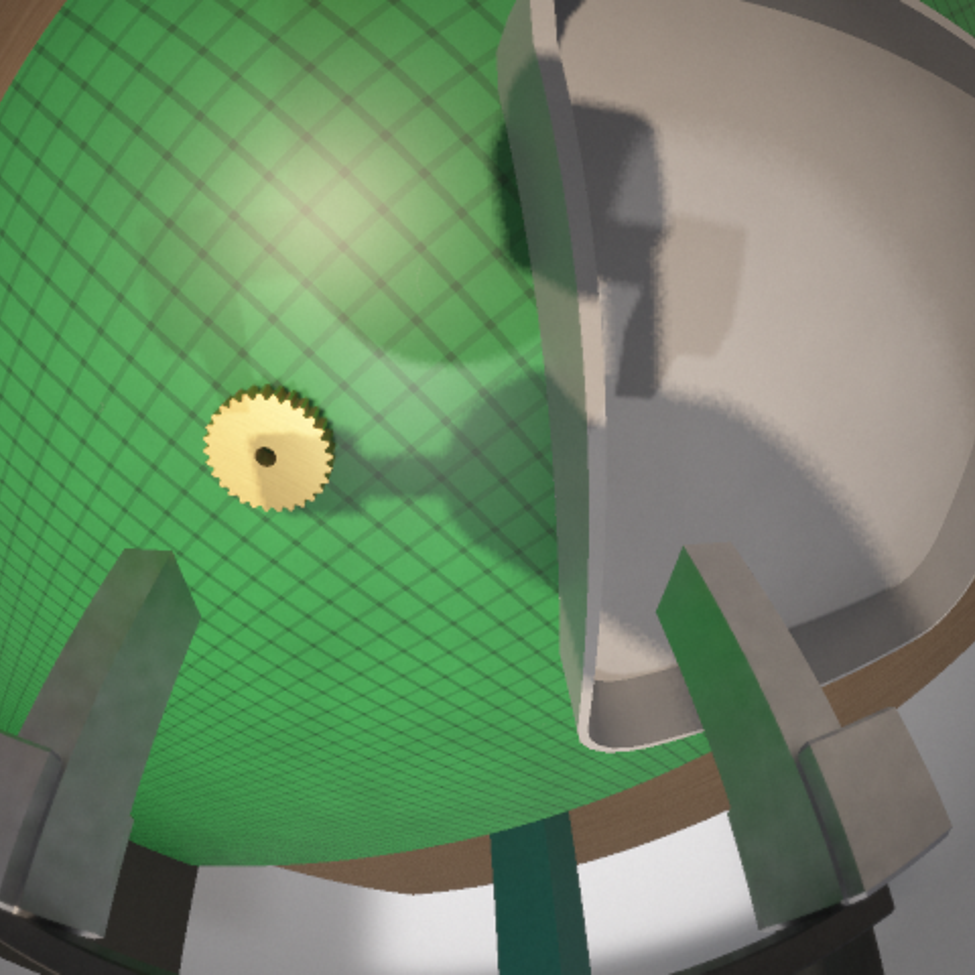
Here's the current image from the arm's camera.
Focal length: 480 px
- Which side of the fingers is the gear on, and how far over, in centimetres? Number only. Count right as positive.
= -4.6
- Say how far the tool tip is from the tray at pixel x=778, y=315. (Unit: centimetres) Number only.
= 14.5
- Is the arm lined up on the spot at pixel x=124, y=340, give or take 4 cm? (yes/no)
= no
